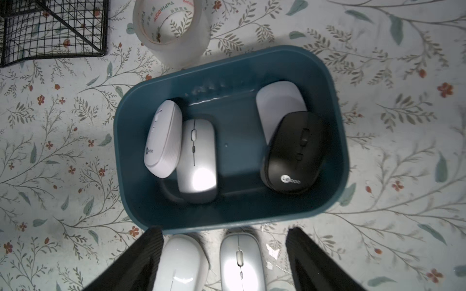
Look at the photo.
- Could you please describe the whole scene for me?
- A dark teal bin holding several computer mice sits on a pale surface with a floral pattern. Two more light-coloured mice lie below the bin near the dark gripper fingers. A roll of tape and part of a black wire mesh basket are visible at the top.
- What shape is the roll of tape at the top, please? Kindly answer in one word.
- Round
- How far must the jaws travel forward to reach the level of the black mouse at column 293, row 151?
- The black mouse at column 293, row 151: 9 cm.
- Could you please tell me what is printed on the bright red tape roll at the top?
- The tape roll is whitish, not red.
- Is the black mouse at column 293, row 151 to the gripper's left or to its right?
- Should be right.
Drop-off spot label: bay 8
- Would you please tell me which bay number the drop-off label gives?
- Bay 8
